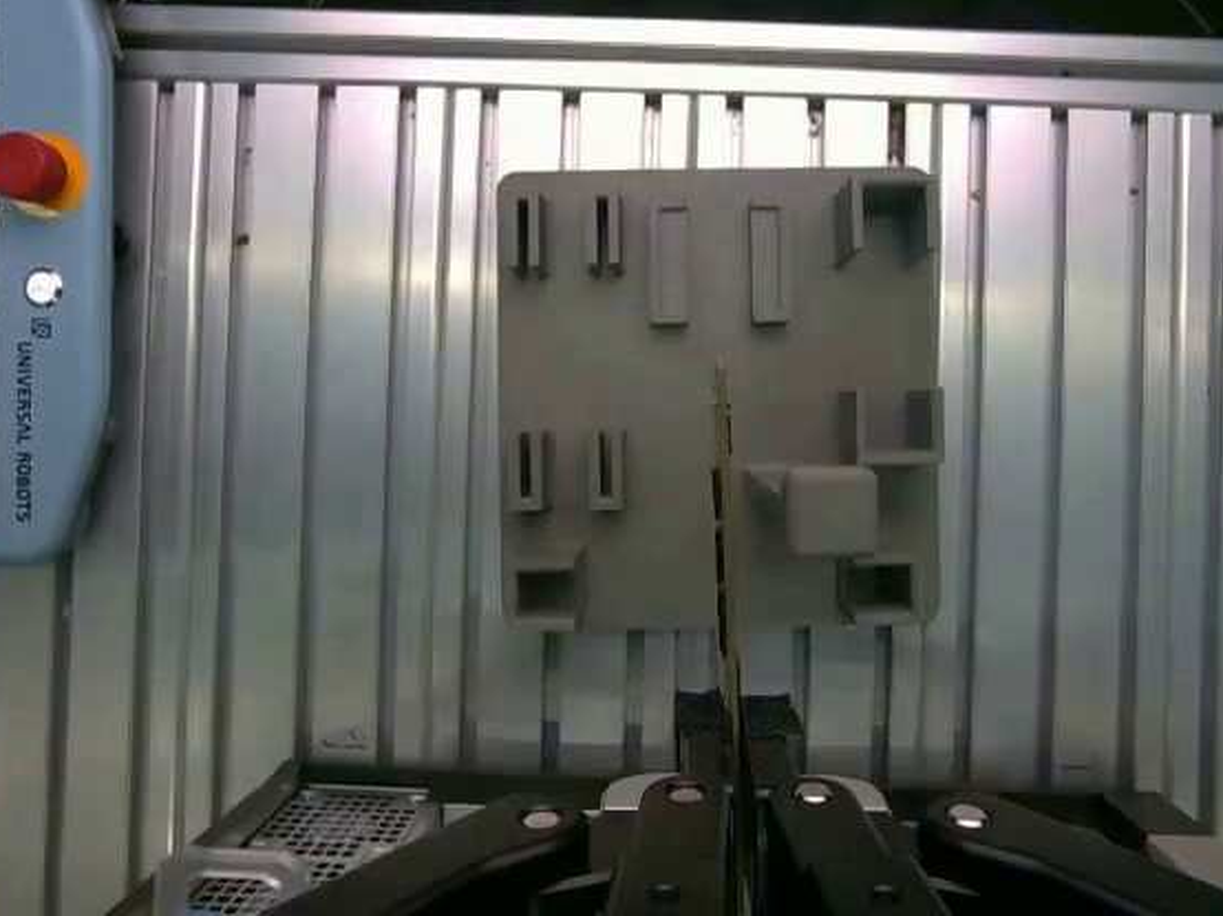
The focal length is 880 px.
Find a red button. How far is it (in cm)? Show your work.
Location: (25, 166)
Edge pixels: (24, 133), (24, 199)
Span in pixels = 199 - 133 = 66 px
True span: about 2.8 cm
Depth = focal length * true span / span in pixels = 880 * 2.8 / 66 = 37.3 cm
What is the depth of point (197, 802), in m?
0.42
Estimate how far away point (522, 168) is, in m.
0.43
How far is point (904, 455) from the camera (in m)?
0.38
